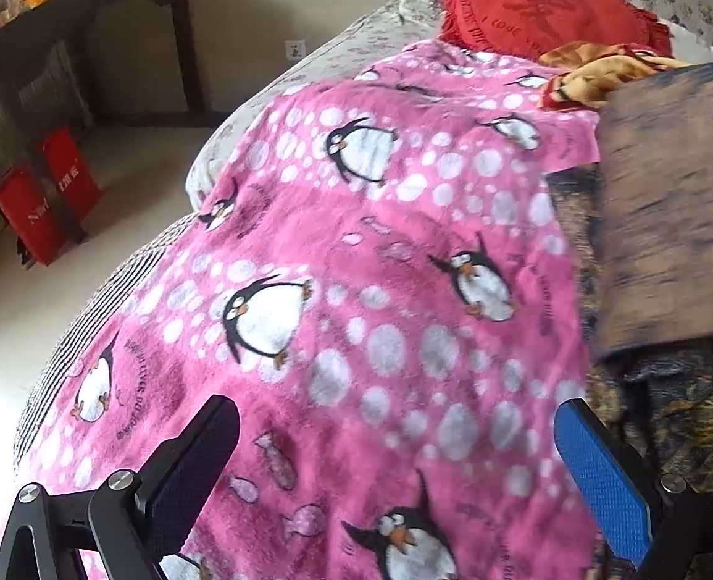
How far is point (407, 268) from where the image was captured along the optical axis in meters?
0.192

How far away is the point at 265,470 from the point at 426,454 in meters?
0.067

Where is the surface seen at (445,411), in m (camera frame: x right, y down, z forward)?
(0.038, 0.052, 0.155)

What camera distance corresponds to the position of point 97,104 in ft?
4.869

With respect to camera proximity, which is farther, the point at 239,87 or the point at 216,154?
the point at 239,87

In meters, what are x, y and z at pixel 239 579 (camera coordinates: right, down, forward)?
(-0.050, 0.113, 0.113)

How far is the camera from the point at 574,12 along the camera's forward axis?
44.2 cm

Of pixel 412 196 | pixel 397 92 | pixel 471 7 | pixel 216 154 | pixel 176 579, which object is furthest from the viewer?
pixel 471 7

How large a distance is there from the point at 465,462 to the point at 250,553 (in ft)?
0.321

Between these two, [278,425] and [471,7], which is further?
[471,7]

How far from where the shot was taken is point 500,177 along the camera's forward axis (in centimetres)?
21.7

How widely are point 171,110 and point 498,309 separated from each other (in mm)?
1775

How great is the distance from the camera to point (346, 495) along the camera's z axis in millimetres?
136

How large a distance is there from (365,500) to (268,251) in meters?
0.145

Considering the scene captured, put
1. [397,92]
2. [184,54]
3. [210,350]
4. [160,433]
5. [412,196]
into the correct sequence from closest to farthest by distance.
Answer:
1. [160,433]
2. [210,350]
3. [412,196]
4. [397,92]
5. [184,54]

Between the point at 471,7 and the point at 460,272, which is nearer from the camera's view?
the point at 460,272

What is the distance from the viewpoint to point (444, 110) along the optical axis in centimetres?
25.5

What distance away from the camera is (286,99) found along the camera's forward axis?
0.278 m

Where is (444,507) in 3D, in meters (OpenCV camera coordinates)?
(0.034, 0.089, 0.135)

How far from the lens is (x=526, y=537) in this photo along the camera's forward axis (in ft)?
0.418

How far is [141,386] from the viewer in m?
0.166

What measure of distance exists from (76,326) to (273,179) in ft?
0.633

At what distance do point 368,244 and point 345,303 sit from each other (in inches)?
1.59
